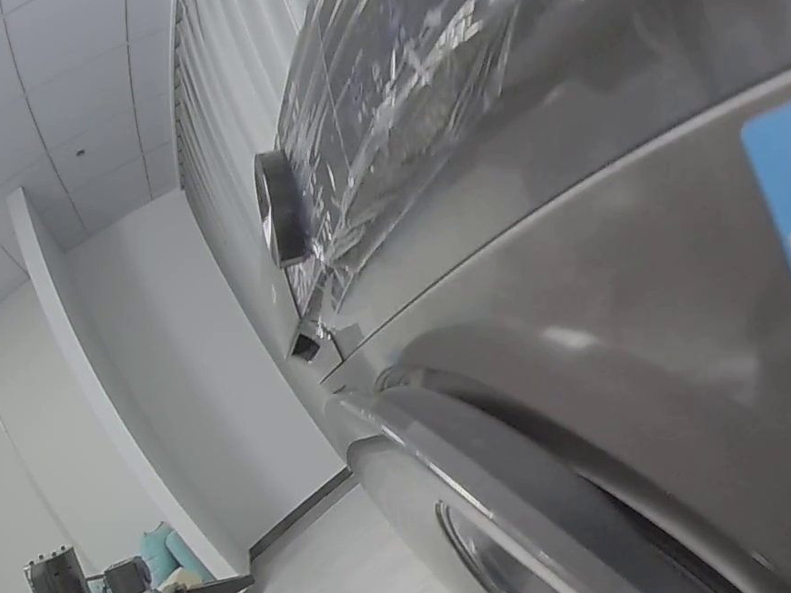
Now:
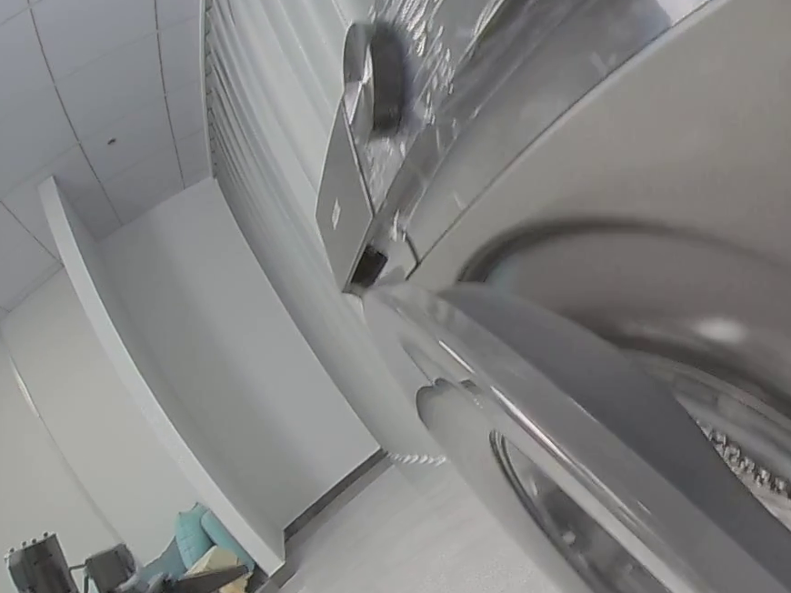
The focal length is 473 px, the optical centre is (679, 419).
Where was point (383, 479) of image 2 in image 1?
[348, 499]
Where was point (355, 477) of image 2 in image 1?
[320, 496]
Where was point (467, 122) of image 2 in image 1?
[359, 267]
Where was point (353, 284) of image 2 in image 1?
[295, 354]
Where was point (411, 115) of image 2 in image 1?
[311, 251]
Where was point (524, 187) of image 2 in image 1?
[410, 334]
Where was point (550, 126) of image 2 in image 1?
[418, 295]
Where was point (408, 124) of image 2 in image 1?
[310, 258]
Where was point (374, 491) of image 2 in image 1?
[339, 512]
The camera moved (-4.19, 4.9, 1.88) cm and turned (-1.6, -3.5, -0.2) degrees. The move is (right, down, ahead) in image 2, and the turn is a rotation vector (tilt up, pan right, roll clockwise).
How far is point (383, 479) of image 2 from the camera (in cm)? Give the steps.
Same point in image 1: (348, 499)
Lens distortion: too large to triangulate
Depth by eye ≈ 309.9 cm
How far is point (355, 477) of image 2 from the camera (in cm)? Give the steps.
Same point in image 1: (320, 496)
Lens distortion: too large to triangulate
Depth by eye ≈ 330.8 cm
